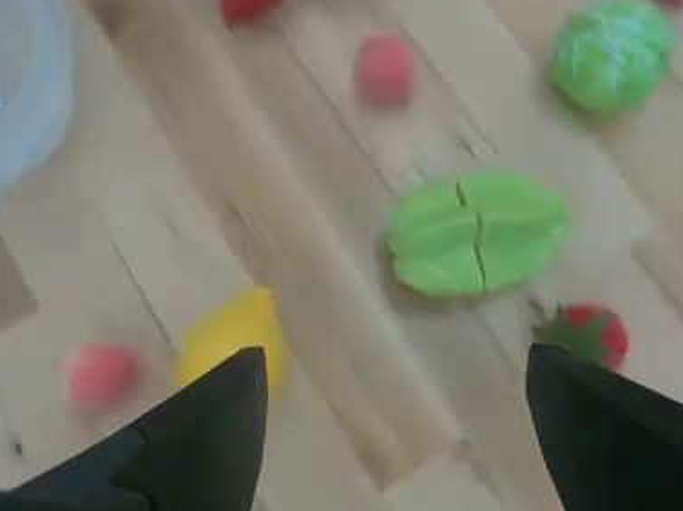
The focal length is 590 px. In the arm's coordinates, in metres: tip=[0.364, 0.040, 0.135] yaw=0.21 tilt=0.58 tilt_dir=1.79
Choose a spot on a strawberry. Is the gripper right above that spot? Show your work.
Strawberry: at (584, 328)
Spot straight below the gripper: (369, 385)
Offset right in the image ≈ 0.083 m
Offset up in the image ≈ 0.021 m
Image right, in the arm's axes = (cos(yaw), sin(yaw)) = (cos(0.21), sin(0.21)) = (0.978, 0.208)
Image up, in the arm's axes = (-sin(yaw), cos(yaw)) = (-0.208, 0.978)
Move = offset right × image right + offset up × image up = 0.083 × (0.978, 0.208) + 0.021 × (-0.208, 0.978) = (0.077, 0.038) m
Target = tip + move = (0.364, 0.040) + (0.077, 0.038) = (0.441, 0.078) m
Length of the move = √(0.077² + 0.038²) = 0.086 m
Lined up (within 0.02 m)? 0.086 ≥ 0.02, so no
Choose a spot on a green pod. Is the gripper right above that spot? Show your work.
Green pod: at (479, 225)
Spot straight below the gripper: (369, 385)
Offset right in the image ≈ 0.043 m
Offset up in the image ≈ 0.060 m
Image right, in the arm's axes = (cos(yaw), sin(yaw)) = (cos(0.21), sin(0.21)) = (0.978, 0.208)
Image up, in the arm's axes = (-sin(yaw), cos(yaw)) = (-0.208, 0.978)
Move = offset right × image right + offset up × image up = 0.043 × (0.978, 0.208) + 0.060 × (-0.208, 0.978) = (0.030, 0.068) m
Target = tip + move = (0.364, 0.040) + (0.030, 0.068) = (0.394, 0.108) m
Length of the move = √(0.030² + 0.068²) = 0.074 m
Lined up (within 0.02 m)? 0.074 ≥ 0.02, so no
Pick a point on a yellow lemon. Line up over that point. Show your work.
Yellow lemon: at (241, 327)
Spot straight below the gripper: (369, 385)
Offset right in the image ≈ -0.050 m
Offset up in the image ≈ 0.020 m
Image right, in the arm's axes = (cos(yaw), sin(yaw)) = (cos(0.21), sin(0.21)) = (0.978, 0.208)
Image up, in the arm's axes = (-sin(yaw), cos(yaw)) = (-0.208, 0.978)
Move = offset right × image right + offset up × image up = -0.050 × (0.978, 0.208) + 0.020 × (-0.208, 0.978) = (-0.053, 0.009) m
Target = tip + move = (0.364, 0.040) + (-0.053, 0.009) = (0.311, 0.049) m
Length of the move = √((-0.053)² + 0.009²) = 0.054 m
Lined up to begin with (within 0.02 m)? 0.054 ≥ 0.02, so no
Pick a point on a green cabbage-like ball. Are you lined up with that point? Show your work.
Green cabbage-like ball: at (616, 38)
Spot straight below the gripper: (369, 385)
Offset right in the image ≈ 0.105 m
Offset up in the image ≈ 0.144 m
Image right, in the arm's axes = (cos(yaw), sin(yaw)) = (cos(0.21), sin(0.21)) = (0.978, 0.208)
Image up, in the arm's axes = (-sin(yaw), cos(yaw)) = (-0.208, 0.978)
Move = offset right × image right + offset up × image up = 0.105 × (0.978, 0.208) + 0.144 × (-0.208, 0.978) = (0.073, 0.163) m
Target = tip + move = (0.364, 0.040) + (0.073, 0.163) = (0.437, 0.203) m
Length of the move = √(0.073² + 0.163²) = 0.179 m
Lined up (within 0.02 m)? 0.179 ≥ 0.02, so no
